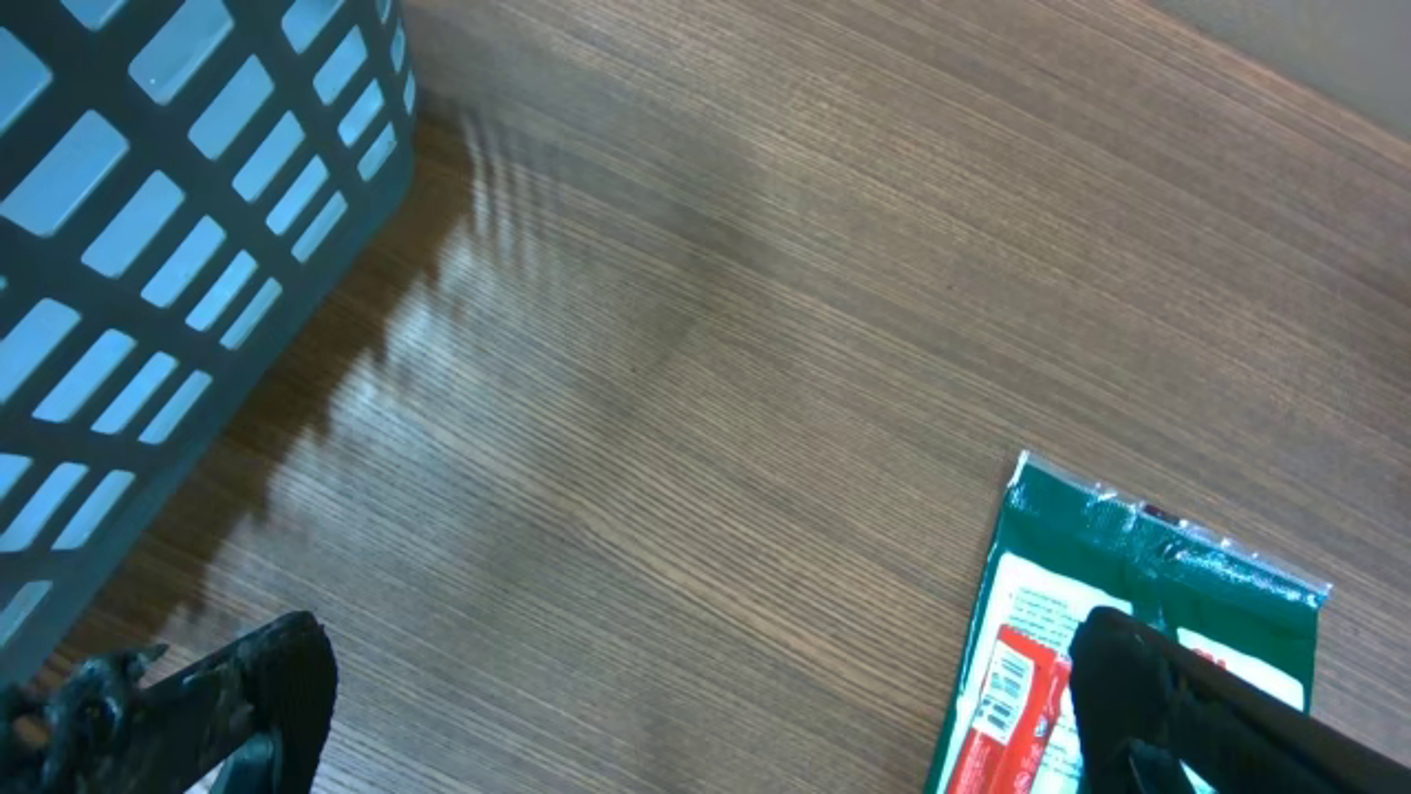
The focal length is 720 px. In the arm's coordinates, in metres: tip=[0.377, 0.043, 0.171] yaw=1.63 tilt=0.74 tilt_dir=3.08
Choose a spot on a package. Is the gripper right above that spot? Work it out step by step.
Package: at (1090, 550)
Where the gripper would land: (651, 621)
Error right in the picture ≈ 0.179 m
Error up in the picture ≈ 0.028 m
Picture right, in the arm's axes = (cos(yaw), sin(yaw)) = (cos(1.63), sin(1.63)) = (-0.059, 0.998)
Picture up, in the arm's axes = (-sin(yaw), cos(yaw)) = (-0.998, -0.059)
Move = error right · picture right + error up · picture up = 0.179 · (-0.059, 0.998) + 0.028 · (-0.998, -0.059) = (-0.039, 0.177) m
Goal = tip + move = (0.377, 0.043) + (-0.039, 0.177) = (0.338, 0.220) m
Distance to move = √((-0.039)² + 0.177²) = 0.181 m
Lined up (within 0.02 m)? 0.181 ≥ 0.02, so no
